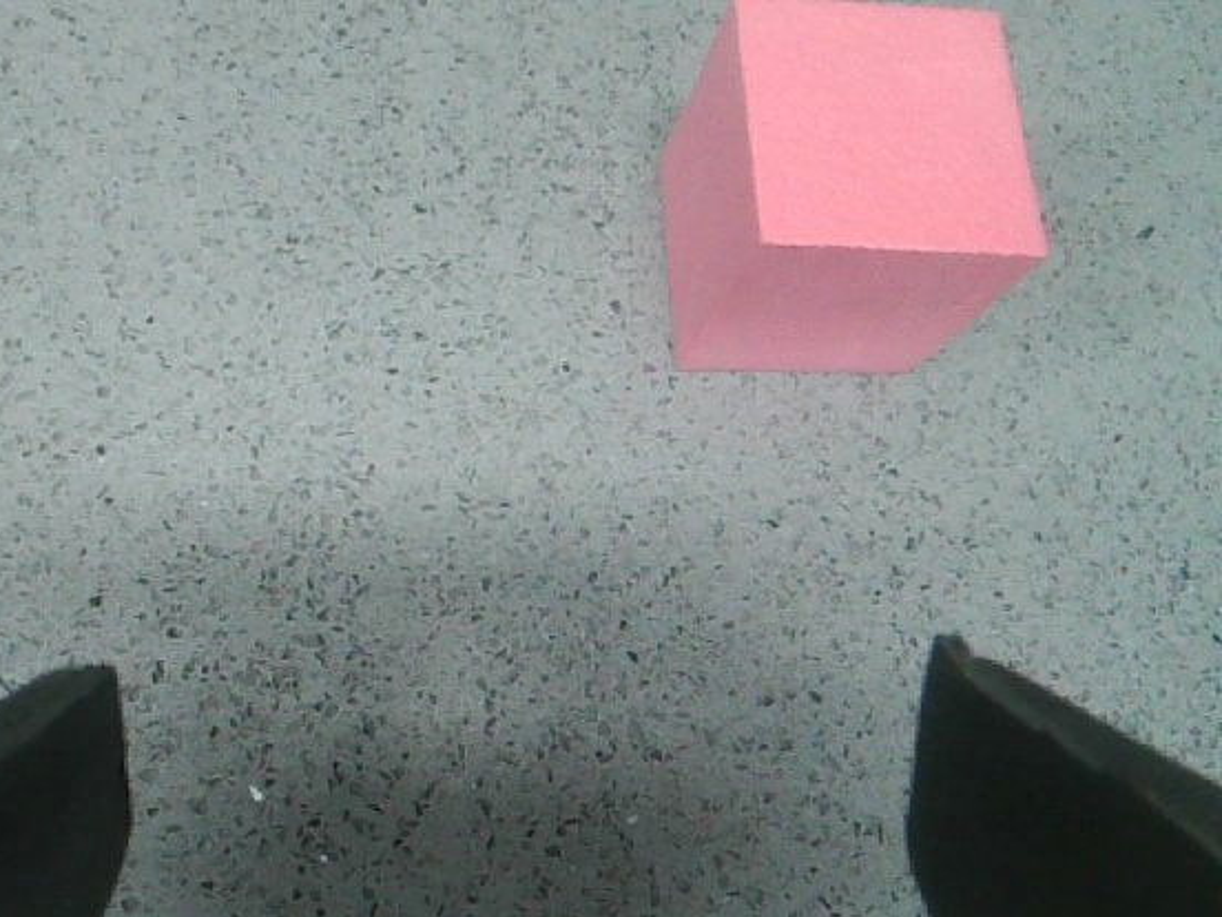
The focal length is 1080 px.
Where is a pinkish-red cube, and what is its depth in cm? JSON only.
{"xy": [851, 189], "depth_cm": 21.4}
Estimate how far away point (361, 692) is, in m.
0.226
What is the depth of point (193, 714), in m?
0.221
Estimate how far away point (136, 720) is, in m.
0.219
